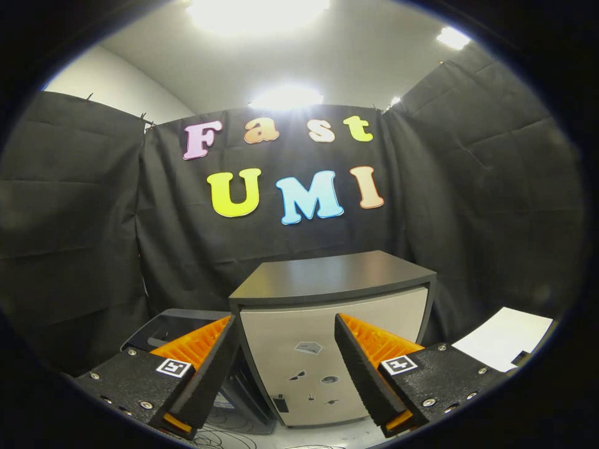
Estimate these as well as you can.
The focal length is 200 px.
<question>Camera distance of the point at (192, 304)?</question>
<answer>It's about 38.4 inches away.</answer>
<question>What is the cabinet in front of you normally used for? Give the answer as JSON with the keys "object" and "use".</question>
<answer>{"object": "cabinet", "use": "storing things"}</answer>
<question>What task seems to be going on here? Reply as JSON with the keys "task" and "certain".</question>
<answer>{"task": "unclear; the open gripper is facing a cabinet and holding nothing", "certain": false}</answer>
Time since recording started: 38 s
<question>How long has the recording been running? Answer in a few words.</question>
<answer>38 seconds</answer>
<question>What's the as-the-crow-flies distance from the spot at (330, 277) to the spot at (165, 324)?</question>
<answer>My estimate is 25.3 inches.</answer>
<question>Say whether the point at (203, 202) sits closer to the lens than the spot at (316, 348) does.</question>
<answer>Nope.</answer>
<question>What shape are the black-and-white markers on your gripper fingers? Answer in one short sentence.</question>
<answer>They are square.</answer>
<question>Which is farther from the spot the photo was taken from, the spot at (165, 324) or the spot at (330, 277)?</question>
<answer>The spot at (165, 324).</answer>
